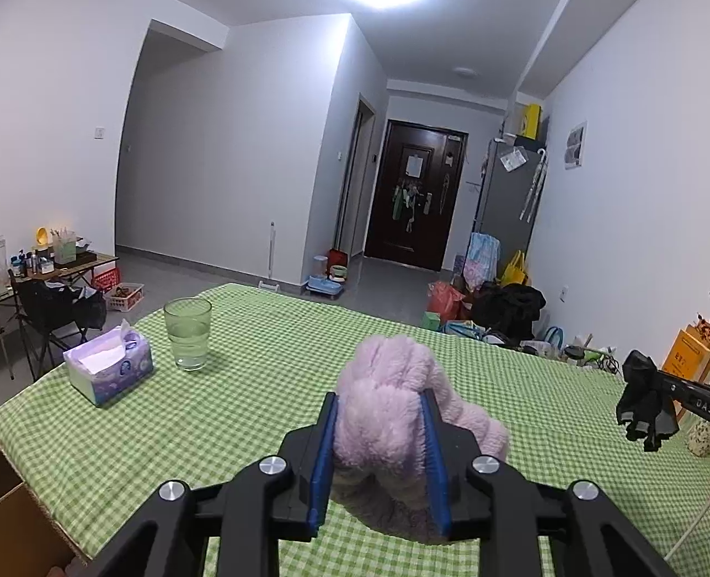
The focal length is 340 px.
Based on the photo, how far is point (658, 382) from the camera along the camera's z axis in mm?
221

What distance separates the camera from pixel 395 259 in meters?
5.19

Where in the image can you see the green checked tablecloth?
(249, 420)

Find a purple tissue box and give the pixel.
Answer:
[109,366]

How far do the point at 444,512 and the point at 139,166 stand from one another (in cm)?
443.4

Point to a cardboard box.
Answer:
[0,553]

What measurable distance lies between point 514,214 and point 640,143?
191.7 centimetres

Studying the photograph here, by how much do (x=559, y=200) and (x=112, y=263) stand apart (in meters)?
3.61

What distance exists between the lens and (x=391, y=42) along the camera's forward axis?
2.99m

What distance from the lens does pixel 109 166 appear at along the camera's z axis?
2.10 m

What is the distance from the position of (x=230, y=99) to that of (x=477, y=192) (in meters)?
3.56

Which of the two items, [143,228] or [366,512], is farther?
[143,228]

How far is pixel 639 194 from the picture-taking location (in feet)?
3.54

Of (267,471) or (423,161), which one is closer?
(267,471)

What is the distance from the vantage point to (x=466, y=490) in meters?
0.07

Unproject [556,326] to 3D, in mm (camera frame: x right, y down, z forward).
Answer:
(1272, 219, 1866)

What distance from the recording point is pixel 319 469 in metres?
0.08

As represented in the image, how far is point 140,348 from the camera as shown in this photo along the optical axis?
46.2 cm

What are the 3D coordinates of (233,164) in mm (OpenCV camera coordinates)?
(-1193, -1229, 3027)

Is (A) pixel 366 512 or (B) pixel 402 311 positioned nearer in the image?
(A) pixel 366 512

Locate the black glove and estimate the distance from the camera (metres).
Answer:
[646,404], 0.226 metres
